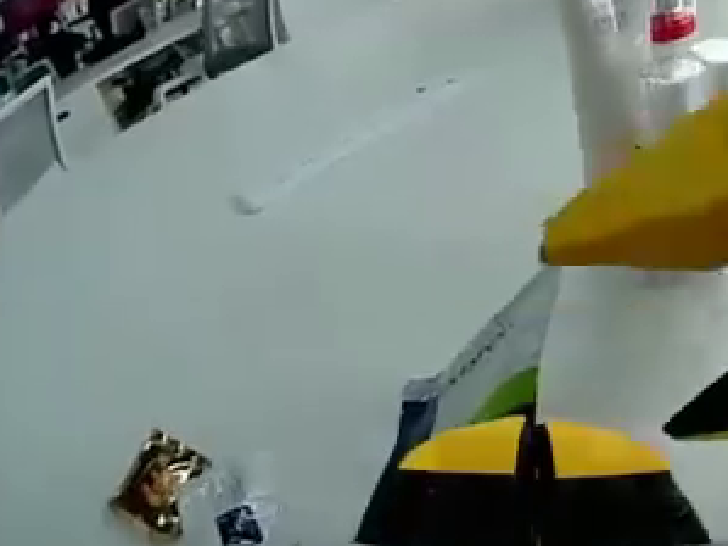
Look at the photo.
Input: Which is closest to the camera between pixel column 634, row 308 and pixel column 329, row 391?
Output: It's pixel column 634, row 308.
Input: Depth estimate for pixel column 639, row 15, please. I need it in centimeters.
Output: 18.8 cm, roughly.
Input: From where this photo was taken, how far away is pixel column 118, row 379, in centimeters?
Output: Pixel column 118, row 379 sits about 35.4 cm away.
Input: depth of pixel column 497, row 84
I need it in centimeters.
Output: I'd estimate 50.9 cm.
